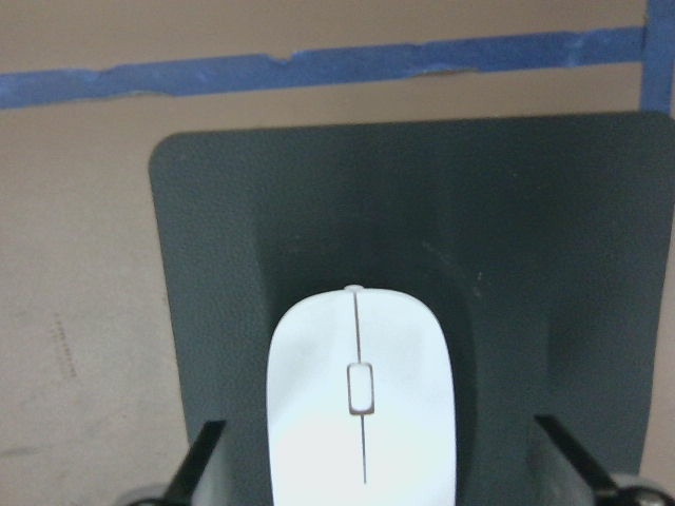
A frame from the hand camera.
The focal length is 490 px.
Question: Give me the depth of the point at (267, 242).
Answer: 6.1 inches

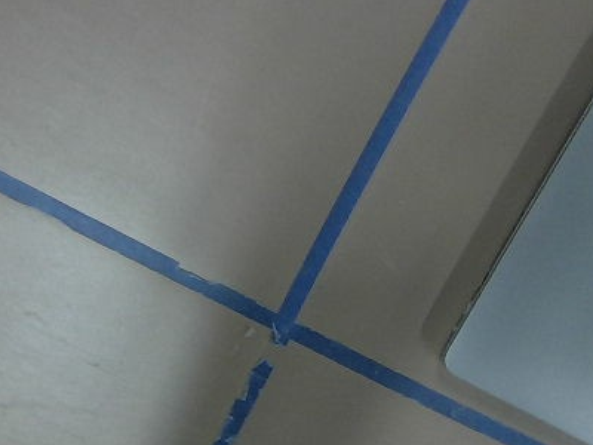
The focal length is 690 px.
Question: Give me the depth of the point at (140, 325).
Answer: 15.1 inches

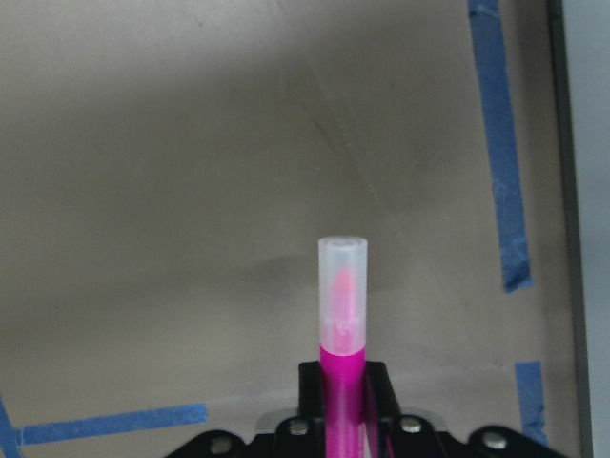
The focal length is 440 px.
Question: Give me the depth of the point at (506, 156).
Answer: 6.4 inches

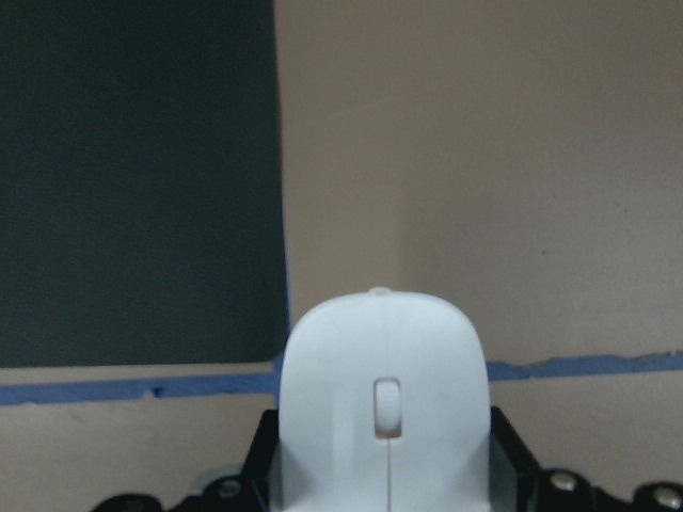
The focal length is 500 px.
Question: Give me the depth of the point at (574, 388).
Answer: 9.3 inches

